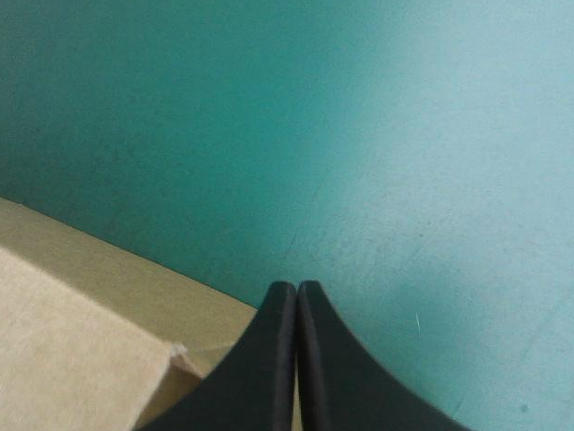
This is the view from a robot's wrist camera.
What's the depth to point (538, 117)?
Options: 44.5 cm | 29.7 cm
29.7 cm
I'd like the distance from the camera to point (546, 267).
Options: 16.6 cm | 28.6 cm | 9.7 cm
28.6 cm
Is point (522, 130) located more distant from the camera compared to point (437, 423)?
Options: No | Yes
Yes
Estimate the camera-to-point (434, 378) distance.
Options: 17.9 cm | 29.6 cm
29.6 cm
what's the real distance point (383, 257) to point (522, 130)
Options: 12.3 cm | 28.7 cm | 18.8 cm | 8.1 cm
12.3 cm
